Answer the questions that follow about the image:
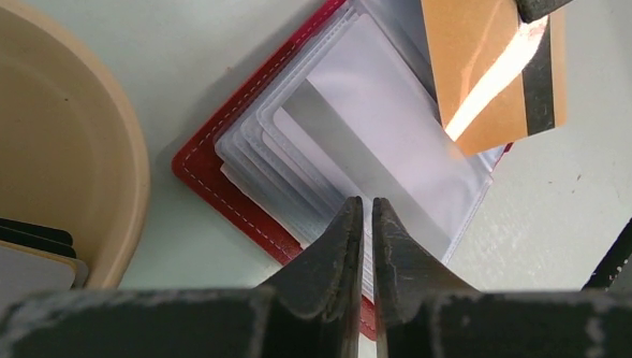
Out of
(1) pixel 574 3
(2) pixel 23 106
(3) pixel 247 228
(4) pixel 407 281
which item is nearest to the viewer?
(4) pixel 407 281

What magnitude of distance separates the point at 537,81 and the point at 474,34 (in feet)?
0.111

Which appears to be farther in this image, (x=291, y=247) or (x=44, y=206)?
(x=291, y=247)

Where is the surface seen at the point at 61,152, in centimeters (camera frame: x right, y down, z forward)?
(-6.6, -0.7, 12.9)

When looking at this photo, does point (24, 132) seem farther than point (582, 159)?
No

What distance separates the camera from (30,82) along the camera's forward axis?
0.125m

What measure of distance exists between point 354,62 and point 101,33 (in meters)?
0.075

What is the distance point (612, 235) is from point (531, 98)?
143 millimetres

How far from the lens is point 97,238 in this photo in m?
0.125

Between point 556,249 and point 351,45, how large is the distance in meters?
0.164

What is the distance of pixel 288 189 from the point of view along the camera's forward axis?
146mm

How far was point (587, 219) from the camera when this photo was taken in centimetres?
24.5

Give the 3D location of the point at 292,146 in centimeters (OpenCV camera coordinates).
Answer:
(-0.7, -1.0, 14.2)

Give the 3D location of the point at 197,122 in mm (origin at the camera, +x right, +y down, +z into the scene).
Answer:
(-36, -18, 149)

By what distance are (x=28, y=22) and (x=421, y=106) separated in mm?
120

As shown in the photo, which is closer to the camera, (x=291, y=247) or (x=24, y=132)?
(x=24, y=132)

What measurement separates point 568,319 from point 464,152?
150mm

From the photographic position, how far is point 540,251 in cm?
22.8

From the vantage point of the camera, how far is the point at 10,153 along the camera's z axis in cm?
12.5

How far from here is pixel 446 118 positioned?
16.7 centimetres

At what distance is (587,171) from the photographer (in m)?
0.241

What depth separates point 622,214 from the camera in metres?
0.260

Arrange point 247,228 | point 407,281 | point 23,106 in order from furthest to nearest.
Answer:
point 247,228, point 23,106, point 407,281
